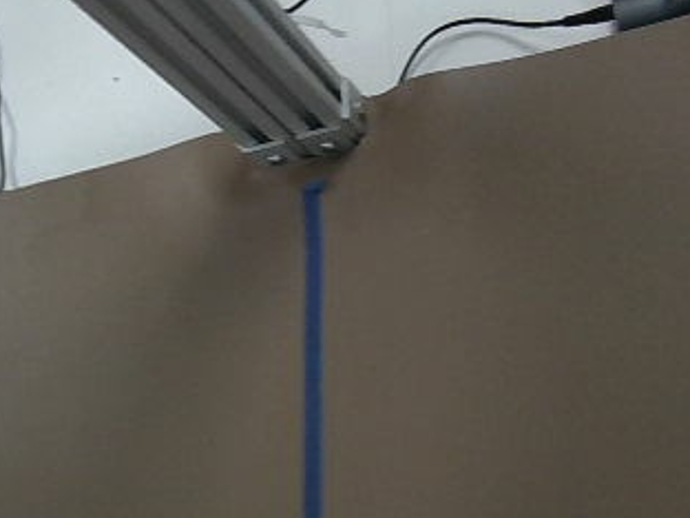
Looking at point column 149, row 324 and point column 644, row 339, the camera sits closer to point column 644, row 339.
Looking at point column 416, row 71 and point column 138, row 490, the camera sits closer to point column 138, row 490.
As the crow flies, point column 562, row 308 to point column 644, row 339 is 1.6in.
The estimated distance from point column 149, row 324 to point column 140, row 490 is 3.7in.
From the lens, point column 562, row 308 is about 19.2in away.
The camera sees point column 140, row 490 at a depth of 21.8in.
